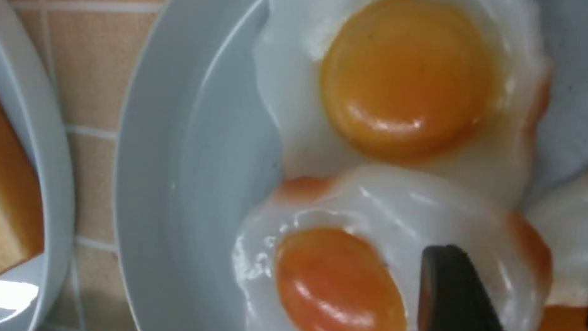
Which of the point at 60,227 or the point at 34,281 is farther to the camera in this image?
the point at 34,281

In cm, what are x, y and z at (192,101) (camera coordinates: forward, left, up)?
(15.9, 2.8, 1.8)

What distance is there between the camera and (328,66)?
132 mm

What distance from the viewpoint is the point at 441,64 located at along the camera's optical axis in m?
0.121

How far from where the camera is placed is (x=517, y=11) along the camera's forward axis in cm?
12.0

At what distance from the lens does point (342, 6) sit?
12.6 centimetres

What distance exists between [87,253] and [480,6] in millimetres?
153

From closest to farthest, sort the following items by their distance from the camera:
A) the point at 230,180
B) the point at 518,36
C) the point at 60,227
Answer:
the point at 518,36 < the point at 230,180 < the point at 60,227

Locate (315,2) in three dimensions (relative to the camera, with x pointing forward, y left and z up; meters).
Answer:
(0.128, -0.005, 0.037)

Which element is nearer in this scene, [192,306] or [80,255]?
[192,306]

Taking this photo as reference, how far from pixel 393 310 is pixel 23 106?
0.404 feet

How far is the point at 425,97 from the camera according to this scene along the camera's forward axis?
0.123 metres

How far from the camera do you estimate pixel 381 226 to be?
0.415 ft

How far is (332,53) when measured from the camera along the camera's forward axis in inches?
5.14

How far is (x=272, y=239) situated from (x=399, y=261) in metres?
0.032

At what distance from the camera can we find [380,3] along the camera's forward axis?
123 millimetres

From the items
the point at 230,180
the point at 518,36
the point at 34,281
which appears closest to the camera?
the point at 518,36

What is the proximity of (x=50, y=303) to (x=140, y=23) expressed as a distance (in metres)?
0.103

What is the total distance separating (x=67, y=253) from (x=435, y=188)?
136 mm

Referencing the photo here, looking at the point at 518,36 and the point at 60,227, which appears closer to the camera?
the point at 518,36

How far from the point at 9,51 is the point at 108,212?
59 millimetres

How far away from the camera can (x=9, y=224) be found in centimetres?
19.0

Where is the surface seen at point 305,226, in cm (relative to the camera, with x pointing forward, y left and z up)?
(13.6, -0.3, -1.5)
